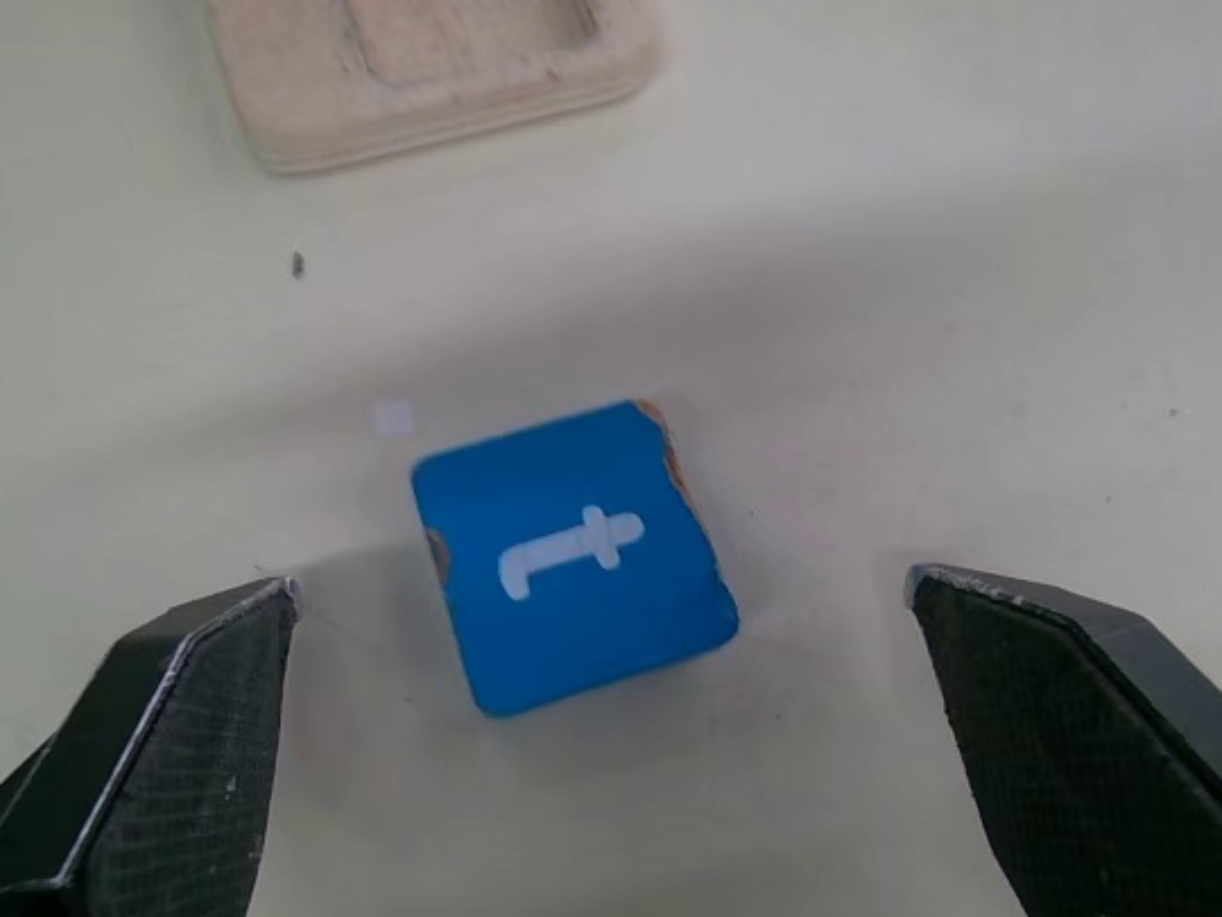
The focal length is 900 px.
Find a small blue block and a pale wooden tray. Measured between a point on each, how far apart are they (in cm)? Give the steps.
Small blue block: pixel (580, 578), depth ~ 10.1 cm
Pale wooden tray: pixel (340, 80), depth ~ 12.4 cm
Offset across the image ~ 7.6 cm
Depth offset = 12.4 - 10.1 = 2.3 cm
Straight-line distance = sqrt(offset across the image**2 + depth offset**2) = sqrt(7.6**2 + 2.3**2) = 7.9 cm
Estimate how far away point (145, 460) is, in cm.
11.2
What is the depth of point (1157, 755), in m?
0.063
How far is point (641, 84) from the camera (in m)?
0.129
